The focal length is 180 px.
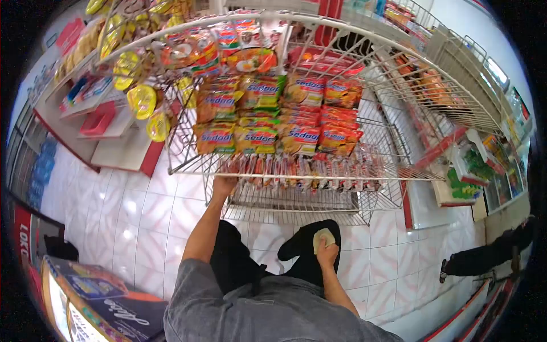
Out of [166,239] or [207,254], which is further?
[166,239]

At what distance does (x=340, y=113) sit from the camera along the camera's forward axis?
56.8cm

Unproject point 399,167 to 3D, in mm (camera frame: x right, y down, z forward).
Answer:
(641, -37, 727)

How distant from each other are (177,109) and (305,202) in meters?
0.982

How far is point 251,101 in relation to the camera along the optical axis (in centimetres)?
50.4

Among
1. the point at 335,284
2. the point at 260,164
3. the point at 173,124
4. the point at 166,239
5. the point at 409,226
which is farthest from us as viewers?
the point at 409,226

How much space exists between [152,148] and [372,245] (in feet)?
5.910

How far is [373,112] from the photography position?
4.177 feet

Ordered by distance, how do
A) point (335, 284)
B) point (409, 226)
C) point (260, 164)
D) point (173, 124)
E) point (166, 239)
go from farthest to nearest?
1. point (409, 226)
2. point (166, 239)
3. point (260, 164)
4. point (335, 284)
5. point (173, 124)

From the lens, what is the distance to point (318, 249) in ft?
1.820

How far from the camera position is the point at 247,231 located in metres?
1.088

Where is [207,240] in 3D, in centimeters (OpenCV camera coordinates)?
(-17.9, 17.6, 42.1)

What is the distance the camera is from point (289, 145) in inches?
21.33

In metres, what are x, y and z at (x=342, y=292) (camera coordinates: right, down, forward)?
(0.215, 0.366, 0.424)

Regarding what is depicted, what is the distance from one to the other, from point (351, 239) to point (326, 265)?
668 millimetres

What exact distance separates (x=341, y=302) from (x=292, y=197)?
83.3 cm

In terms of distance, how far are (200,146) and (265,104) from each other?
241mm

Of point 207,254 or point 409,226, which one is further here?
point 409,226

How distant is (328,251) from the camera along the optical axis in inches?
20.91

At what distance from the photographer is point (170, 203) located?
1.105 metres

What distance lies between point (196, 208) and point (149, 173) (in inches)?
19.94

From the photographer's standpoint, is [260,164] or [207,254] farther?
[260,164]

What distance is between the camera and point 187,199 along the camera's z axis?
1.148m
